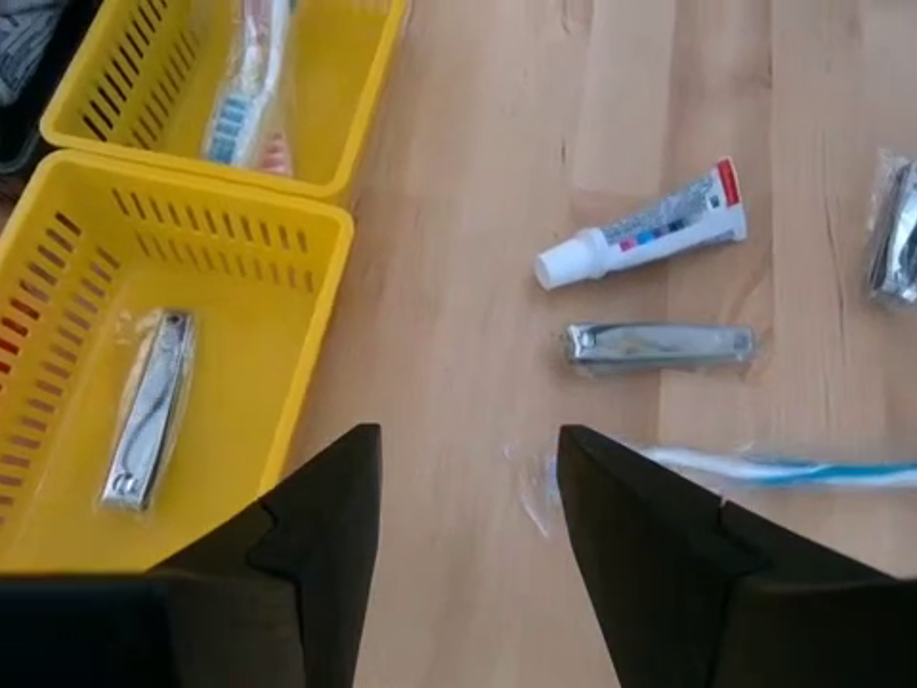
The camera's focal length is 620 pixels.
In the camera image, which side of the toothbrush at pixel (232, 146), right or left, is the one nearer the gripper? right
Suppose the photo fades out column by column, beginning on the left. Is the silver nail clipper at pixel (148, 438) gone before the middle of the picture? yes
